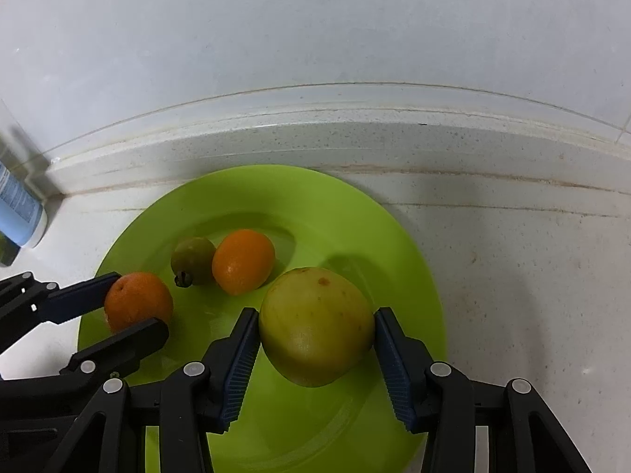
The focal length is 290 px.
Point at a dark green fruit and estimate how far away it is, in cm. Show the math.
Pixel: (194, 260)
Edge pixels: (193, 236), (193, 284)
Span in the image = 284 − 236 = 48 px
Physical span ≈ 2.7 cm
Depth = focal length × physical span ÷ span in the image = 290 × 2.7 ÷ 48 = 16.3 cm
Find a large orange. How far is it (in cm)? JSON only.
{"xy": [135, 296], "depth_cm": 12.7}
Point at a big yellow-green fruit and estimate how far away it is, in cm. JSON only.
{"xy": [317, 336], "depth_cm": 9.7}
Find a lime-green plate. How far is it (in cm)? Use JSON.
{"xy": [406, 271], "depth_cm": 14.0}
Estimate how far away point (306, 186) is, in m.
0.175
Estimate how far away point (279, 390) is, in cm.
13.0
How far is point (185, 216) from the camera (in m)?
0.181
